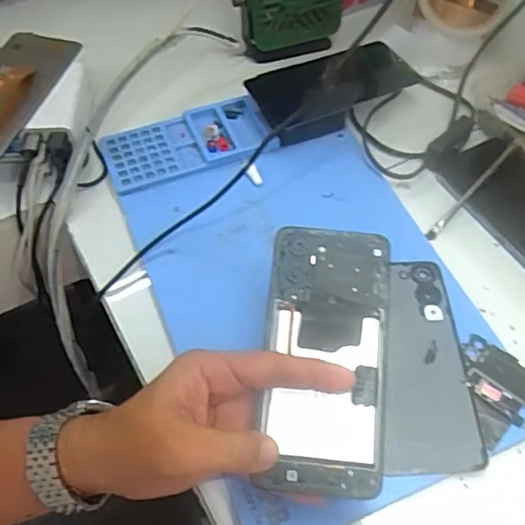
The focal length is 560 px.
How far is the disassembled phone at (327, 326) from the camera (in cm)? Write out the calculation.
Edges: (337, 231), (318, 496)
True span across the line of sight ≈ 16.5 cm
Span in the image = √((337 − 318)² + (496 − 231)²) = 266 px
Depth = focal length × true span / span in the image = 560 × 16.5 / 266 = 34.7 cm
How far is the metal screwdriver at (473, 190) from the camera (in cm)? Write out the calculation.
Edges: (519, 141), (427, 239)
True span across the line of sight ≈ 11.5 cm
Span in the image = √((519 − 427)² + (239 − 141)²) = 134 px
Depth = focal length × true span / span in the image = 560 × 11.5 / 134 = 48.1 cm
